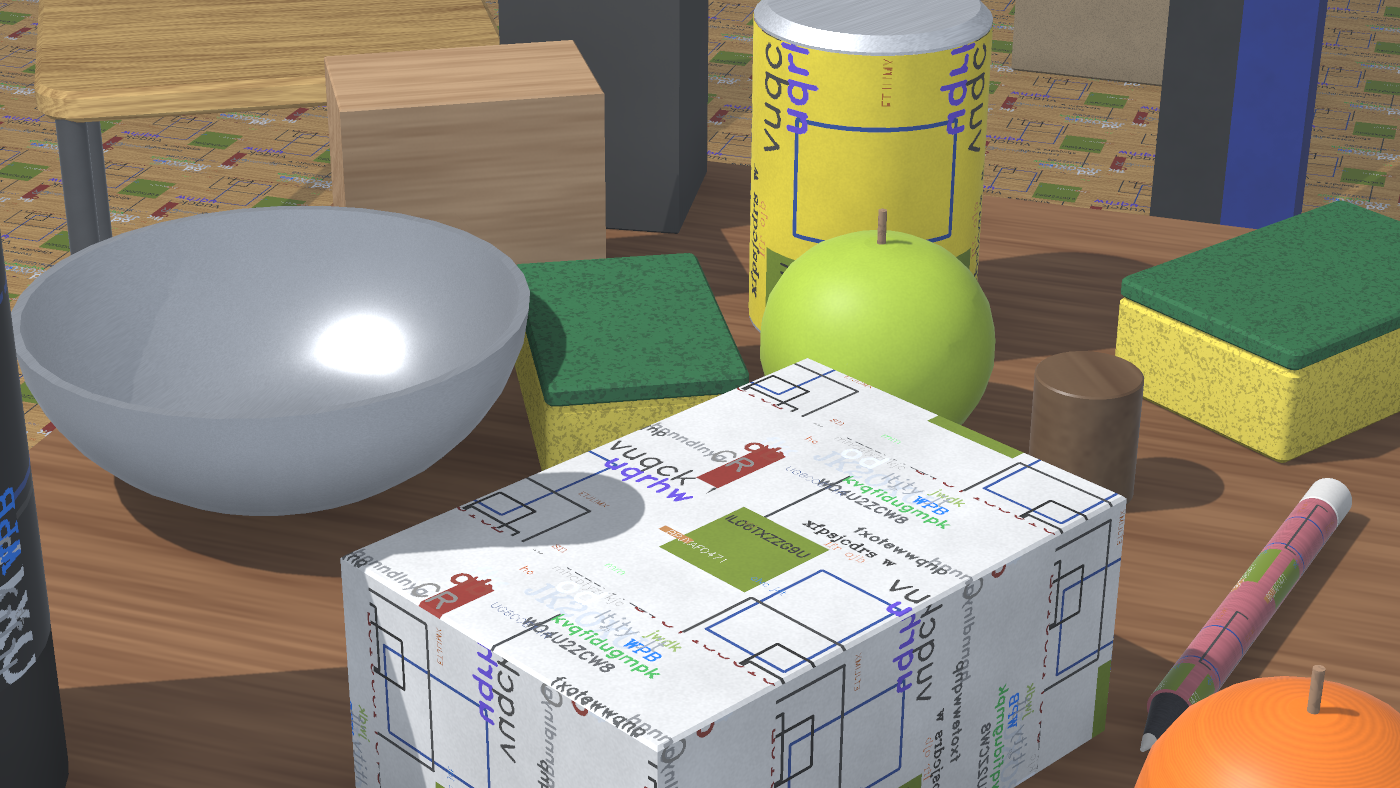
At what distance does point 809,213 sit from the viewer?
763mm

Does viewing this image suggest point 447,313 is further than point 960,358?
Yes

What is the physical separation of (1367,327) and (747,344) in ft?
0.639

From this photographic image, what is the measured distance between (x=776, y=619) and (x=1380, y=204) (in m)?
2.868

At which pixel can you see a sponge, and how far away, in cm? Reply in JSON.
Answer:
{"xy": [1274, 330], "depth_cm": 72.5}

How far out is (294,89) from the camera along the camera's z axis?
2274 mm

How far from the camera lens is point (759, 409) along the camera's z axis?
61.2 cm

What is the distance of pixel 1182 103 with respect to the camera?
9.855ft

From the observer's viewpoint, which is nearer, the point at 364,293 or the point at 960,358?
the point at 960,358

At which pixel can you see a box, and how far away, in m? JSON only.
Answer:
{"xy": [744, 609], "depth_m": 0.528}

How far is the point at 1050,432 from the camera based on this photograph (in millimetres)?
694

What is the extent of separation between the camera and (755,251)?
79.1cm

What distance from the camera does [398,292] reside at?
76.4cm

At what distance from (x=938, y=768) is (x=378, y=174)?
1.037 ft

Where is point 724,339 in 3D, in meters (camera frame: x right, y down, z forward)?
(0.007, -0.016, 0.720)

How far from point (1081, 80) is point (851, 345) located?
3.055m

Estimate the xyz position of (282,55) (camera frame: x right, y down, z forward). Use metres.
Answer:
(-0.393, -0.319, 2.330)

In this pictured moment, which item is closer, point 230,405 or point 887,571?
point 887,571

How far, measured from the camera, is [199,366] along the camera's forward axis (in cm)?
75.5
